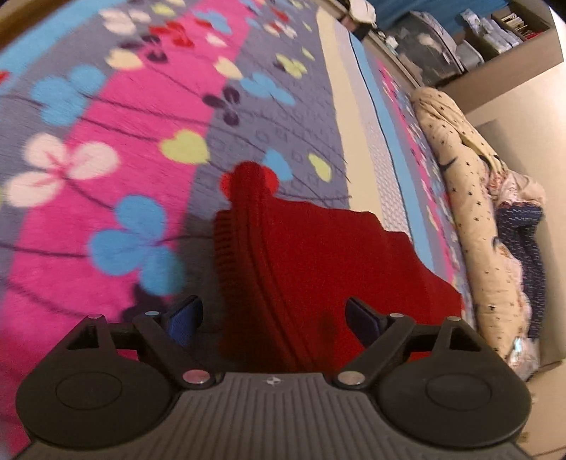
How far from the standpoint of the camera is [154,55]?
21.4cm

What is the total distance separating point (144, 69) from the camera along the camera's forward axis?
201 millimetres

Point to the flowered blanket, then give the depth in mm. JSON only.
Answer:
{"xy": [105, 169], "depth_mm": 155}

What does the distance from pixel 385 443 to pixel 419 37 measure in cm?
243.0

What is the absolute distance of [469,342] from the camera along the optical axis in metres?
0.070

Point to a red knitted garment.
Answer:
[318, 254]

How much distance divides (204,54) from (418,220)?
20.50 inches

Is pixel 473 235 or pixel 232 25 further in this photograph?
pixel 473 235

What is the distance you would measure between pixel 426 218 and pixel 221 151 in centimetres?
54.8

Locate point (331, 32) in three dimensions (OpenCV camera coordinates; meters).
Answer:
(0.212, -0.779, 0.763)

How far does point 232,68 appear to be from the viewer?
292mm

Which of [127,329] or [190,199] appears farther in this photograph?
[190,199]

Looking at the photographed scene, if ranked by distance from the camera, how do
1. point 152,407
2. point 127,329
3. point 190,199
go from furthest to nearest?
point 190,199
point 127,329
point 152,407

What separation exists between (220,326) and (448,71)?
8.244ft

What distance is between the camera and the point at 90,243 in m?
0.135

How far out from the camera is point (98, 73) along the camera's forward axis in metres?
0.165

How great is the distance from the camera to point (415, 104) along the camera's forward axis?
1162mm

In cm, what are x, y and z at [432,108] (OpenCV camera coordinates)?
(80.9, -66.2, 106.5)

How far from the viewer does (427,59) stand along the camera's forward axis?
1517 millimetres
